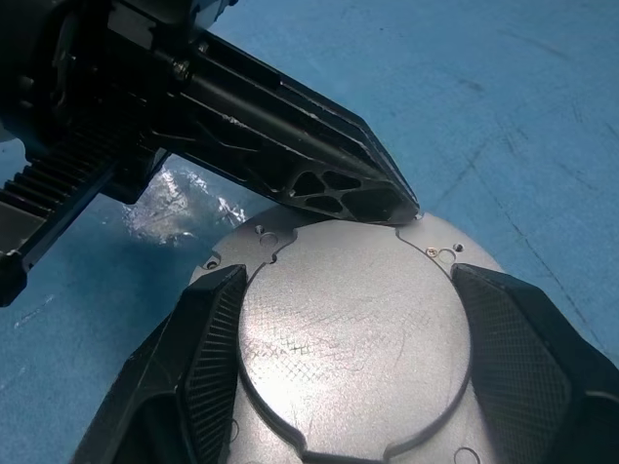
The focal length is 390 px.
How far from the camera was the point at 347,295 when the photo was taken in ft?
0.313

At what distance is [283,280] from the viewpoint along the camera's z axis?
0.324 feet

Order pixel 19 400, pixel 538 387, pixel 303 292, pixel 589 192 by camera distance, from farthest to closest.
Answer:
1. pixel 589 192
2. pixel 19 400
3. pixel 303 292
4. pixel 538 387

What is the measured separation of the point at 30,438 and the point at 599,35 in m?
0.328

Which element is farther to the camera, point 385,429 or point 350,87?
point 350,87

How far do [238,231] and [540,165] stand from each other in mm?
147

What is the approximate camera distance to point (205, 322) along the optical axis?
2.89 inches

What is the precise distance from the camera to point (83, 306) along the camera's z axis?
5.29 inches

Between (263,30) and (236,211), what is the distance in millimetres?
128

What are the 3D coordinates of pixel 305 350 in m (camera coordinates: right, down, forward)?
(-0.001, 0.027, 0.087)

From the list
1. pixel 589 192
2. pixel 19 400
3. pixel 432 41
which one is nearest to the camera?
pixel 19 400

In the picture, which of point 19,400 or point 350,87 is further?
point 350,87

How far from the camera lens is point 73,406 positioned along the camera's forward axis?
117mm

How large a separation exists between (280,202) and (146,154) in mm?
37

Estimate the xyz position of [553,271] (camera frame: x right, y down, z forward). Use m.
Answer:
(0.095, 0.015, 0.150)

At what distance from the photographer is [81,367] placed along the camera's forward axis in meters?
0.124

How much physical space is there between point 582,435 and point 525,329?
18mm

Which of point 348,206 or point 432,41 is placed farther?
point 432,41

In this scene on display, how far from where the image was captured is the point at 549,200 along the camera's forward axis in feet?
0.553

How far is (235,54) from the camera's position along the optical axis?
96 millimetres

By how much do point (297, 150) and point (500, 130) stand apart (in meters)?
0.140

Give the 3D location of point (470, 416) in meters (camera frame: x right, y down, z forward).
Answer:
(0.035, 0.040, 0.083)

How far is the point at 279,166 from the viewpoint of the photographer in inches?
3.86
